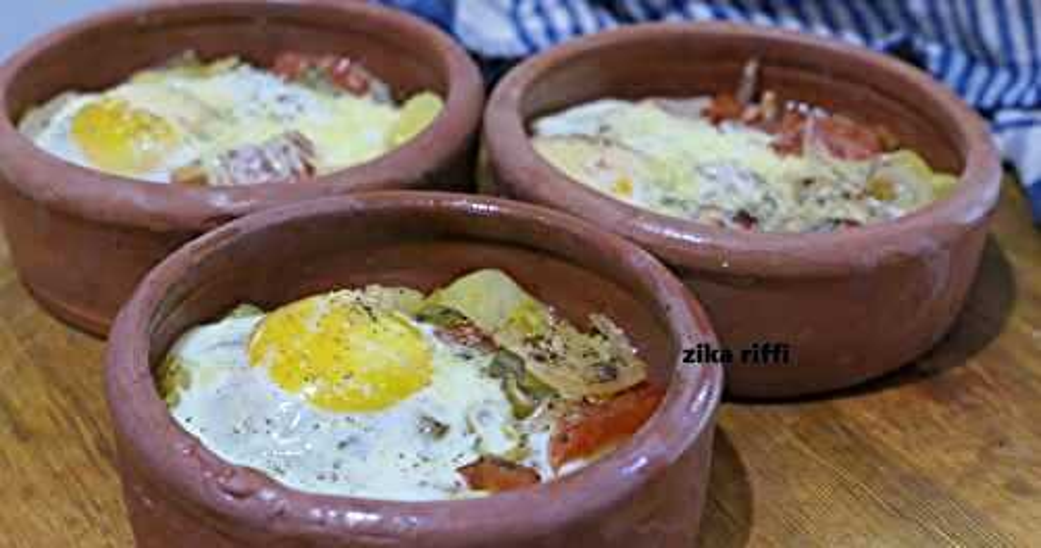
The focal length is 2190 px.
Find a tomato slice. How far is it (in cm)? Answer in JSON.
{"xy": [602, 424], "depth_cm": 49.7}
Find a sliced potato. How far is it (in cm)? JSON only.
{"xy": [494, 303], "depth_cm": 54.1}
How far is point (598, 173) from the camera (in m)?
0.605
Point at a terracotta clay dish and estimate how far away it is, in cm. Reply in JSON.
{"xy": [765, 269], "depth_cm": 54.7}
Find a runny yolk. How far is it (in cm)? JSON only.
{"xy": [342, 353], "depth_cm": 50.8}
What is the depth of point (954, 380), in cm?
58.4
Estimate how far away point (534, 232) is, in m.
0.541
